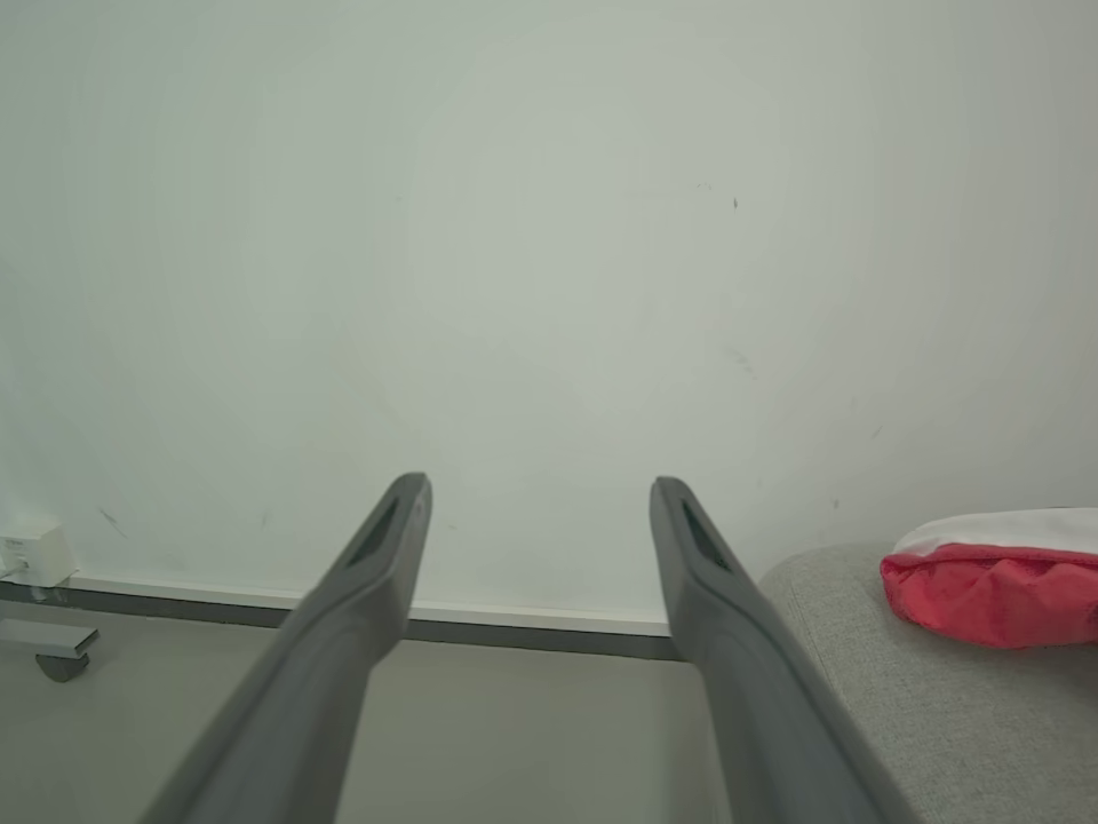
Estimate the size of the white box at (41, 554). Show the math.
Physical size ~ 9.6 cm
Endpoints: (4, 563), (69, 548)
Size in pixels = sqrt((69 - 4)**2 + (563 - 548)**2) = 67 px
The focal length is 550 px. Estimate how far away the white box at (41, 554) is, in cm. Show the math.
Distance from the camera = focal length * physical size / size in pixels = 550 * 9.6 / 67 = 78.8 cm
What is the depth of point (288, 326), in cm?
67.8
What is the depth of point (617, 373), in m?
0.645
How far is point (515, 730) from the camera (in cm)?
70.1
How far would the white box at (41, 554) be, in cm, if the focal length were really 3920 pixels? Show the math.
Distance from the camera = focal length * physical size / size in pixels = 3920 * 9.6 / 67 = 561.7 cm
